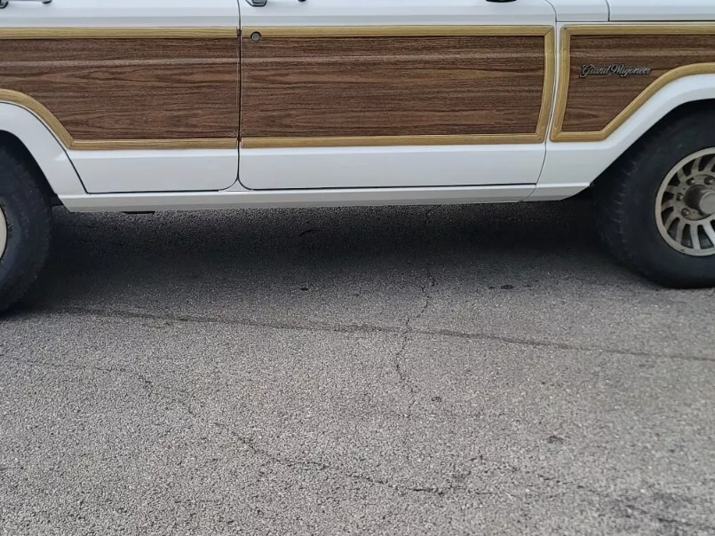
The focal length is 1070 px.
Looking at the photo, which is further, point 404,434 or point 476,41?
point 476,41

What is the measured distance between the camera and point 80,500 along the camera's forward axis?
3.17 metres

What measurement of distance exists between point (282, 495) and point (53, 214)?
3.26 m

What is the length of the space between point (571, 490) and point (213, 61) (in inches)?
84.3

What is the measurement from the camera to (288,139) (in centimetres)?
443

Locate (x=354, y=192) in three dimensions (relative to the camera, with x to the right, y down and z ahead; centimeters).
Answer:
(-1, -33, 460)

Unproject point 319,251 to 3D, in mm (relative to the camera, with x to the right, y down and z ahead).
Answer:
(-195, -84, 5357)

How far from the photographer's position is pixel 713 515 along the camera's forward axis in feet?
10.7

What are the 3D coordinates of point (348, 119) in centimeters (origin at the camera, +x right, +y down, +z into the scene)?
(-4, -62, 446)

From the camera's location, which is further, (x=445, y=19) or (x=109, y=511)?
(x=445, y=19)

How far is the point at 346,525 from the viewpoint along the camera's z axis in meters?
3.11

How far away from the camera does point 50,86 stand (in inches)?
163

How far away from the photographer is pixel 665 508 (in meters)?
3.27

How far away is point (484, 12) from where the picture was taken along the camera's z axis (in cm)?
446

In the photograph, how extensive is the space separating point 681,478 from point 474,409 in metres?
0.70

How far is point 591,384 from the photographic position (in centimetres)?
401

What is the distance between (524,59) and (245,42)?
1180 mm

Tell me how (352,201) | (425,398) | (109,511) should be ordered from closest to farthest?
(109,511) < (425,398) < (352,201)

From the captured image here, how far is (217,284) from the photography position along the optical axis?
4898 mm

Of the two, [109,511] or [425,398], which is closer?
[109,511]

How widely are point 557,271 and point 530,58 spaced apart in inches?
42.9

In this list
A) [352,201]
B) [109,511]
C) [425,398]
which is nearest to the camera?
[109,511]

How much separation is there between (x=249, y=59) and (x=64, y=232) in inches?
73.7
